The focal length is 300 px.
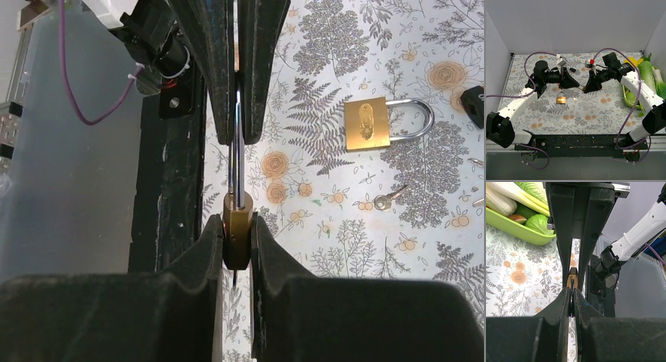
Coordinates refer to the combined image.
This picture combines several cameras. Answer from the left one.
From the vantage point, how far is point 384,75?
390 mm

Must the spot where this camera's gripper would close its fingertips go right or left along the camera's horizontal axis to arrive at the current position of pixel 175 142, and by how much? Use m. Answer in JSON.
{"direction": "left", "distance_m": 0.110}

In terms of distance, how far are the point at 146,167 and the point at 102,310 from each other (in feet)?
1.65

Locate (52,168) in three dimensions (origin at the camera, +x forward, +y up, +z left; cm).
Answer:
(61.2, 3.3, 39.4)

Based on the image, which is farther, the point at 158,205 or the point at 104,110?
the point at 104,110

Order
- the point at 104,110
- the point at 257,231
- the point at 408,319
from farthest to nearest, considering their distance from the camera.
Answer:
the point at 104,110 > the point at 257,231 > the point at 408,319

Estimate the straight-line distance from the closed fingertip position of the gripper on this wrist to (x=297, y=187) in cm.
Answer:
26.1

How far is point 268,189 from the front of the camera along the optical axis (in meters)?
0.41

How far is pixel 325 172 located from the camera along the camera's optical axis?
38.8 centimetres

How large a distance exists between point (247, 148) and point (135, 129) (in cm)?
23.4

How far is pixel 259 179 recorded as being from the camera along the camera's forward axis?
42.3 cm

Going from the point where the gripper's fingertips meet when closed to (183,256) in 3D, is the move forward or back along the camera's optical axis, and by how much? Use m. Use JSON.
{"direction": "back", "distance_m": 0.056}

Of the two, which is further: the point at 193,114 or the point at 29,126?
the point at 29,126

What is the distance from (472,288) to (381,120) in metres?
0.20

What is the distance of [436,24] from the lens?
0.38 m

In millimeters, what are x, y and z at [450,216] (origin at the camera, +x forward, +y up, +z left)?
(323, -36, -229)

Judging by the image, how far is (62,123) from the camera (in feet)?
2.09

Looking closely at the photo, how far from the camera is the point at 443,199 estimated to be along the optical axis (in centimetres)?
32.9

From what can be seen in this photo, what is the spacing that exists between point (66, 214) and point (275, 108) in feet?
1.43

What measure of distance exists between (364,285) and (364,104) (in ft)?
1.26

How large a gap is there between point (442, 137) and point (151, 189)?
1.369ft

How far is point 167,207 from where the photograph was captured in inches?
18.61

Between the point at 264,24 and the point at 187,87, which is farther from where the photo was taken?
the point at 187,87

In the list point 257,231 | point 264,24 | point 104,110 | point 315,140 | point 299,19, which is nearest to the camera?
point 264,24

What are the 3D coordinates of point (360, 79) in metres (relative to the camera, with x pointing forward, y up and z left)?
(0.402, 0.143, -0.161)

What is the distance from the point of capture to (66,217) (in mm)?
559

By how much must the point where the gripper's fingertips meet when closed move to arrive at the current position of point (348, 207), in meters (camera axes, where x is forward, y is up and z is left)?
(0.218, -0.010, -0.133)
